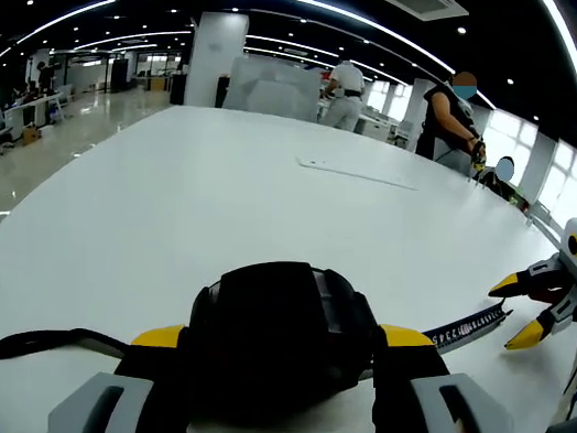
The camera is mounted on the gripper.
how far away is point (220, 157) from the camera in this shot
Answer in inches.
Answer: roughly 16.0 inches
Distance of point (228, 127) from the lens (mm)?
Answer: roughly 623 millimetres
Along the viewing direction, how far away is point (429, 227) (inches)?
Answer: roughly 14.0 inches
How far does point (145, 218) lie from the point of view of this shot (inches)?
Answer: roughly 8.5 inches
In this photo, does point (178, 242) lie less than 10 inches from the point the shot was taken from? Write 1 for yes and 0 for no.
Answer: 1
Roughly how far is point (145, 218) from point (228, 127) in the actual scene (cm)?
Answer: roughly 48.2 centimetres
